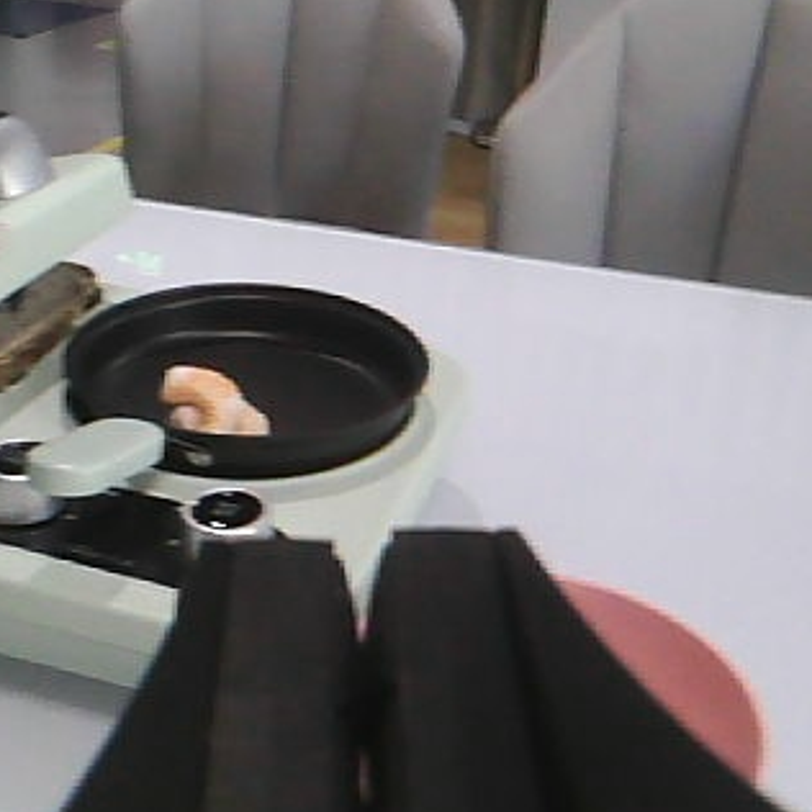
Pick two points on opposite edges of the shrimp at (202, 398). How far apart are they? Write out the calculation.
True span: about 3.7 cm
Opposite edges: (160, 396), (247, 402)
Span in the image = sqrt((247 - 160)^2 + (402 - 396)^2) = 87 px
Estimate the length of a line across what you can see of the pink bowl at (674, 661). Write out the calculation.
True span: about 7.7 cm
Opposite edges: (599, 586), (764, 751)
Span in the image = sqrt((764 - 599)^2 + (751 - 586)^2) = 233 px
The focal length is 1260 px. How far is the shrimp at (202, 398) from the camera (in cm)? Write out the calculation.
Depth = focal length * true span / span in the image = 1260 * 3.7 / 87 = 53.6 cm
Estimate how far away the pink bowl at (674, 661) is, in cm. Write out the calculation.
Depth = focal length * true span / span in the image = 1260 * 7.7 / 233 = 41.6 cm
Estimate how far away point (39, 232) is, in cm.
56.2
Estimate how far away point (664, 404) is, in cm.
72.1
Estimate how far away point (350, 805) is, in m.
0.078
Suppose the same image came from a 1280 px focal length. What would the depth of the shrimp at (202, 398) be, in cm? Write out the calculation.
Depth = focal length * true span / span in the image = 1280 * 3.7 / 87 = 54.4 cm
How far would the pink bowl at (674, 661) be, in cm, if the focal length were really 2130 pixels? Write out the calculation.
Depth = focal length * true span / span in the image = 2130 * 7.7 / 233 = 70.4 cm
